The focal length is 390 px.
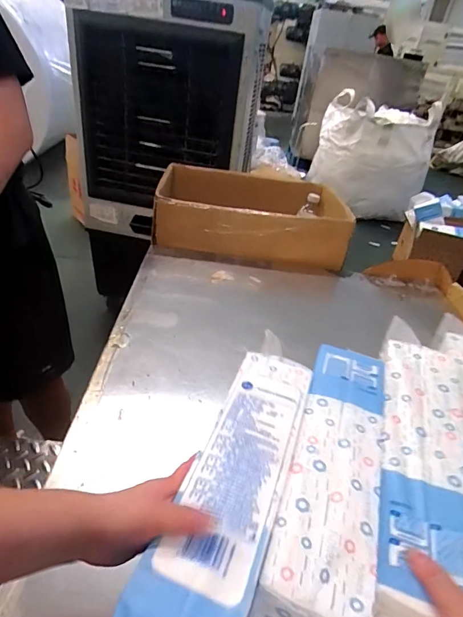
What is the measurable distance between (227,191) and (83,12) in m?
0.777

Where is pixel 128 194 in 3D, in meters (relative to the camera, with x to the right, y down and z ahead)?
(-0.408, -0.449, 1.546)

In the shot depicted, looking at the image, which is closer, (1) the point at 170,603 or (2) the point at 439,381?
(1) the point at 170,603

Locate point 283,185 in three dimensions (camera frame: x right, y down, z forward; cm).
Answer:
(15.9, -37.9, 120.8)

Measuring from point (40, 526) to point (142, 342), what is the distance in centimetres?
40.8

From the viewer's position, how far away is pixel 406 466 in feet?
1.252

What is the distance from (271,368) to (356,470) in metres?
0.149

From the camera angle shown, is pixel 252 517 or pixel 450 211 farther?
pixel 450 211

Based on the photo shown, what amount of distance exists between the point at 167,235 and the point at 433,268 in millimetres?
676

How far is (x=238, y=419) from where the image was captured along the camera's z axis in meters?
0.400

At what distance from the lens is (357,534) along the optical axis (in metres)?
0.321

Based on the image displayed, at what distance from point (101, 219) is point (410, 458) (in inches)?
59.06

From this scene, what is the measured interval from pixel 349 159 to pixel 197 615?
279.5 centimetres

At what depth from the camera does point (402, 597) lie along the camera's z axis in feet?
0.974

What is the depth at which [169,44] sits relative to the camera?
123.3 centimetres

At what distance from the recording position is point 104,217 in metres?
1.599

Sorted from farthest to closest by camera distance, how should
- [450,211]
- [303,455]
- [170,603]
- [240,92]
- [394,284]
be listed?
[450,211] > [240,92] > [394,284] > [303,455] > [170,603]

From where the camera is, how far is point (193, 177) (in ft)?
3.904

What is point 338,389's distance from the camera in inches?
17.87

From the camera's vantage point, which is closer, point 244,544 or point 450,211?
point 244,544

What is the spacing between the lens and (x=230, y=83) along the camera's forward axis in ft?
4.130

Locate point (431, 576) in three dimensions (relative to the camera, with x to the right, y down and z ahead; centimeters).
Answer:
(15.4, 20.5, 30.1)

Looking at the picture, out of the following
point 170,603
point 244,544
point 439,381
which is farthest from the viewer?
point 439,381
